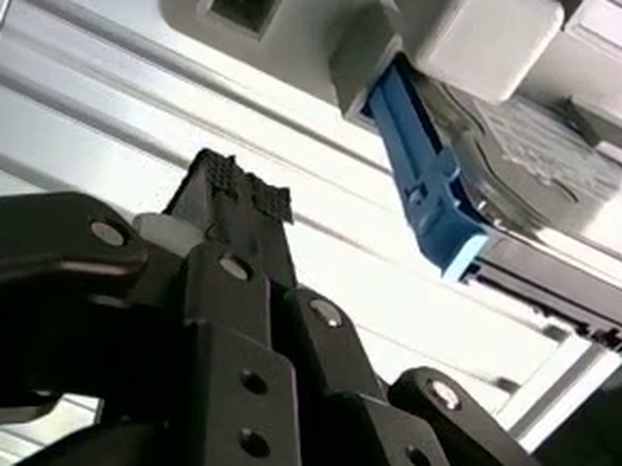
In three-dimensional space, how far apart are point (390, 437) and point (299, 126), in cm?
29.1

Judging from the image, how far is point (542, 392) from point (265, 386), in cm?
40.3

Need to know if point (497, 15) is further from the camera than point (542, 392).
no

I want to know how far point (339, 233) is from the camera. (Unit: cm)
41.0

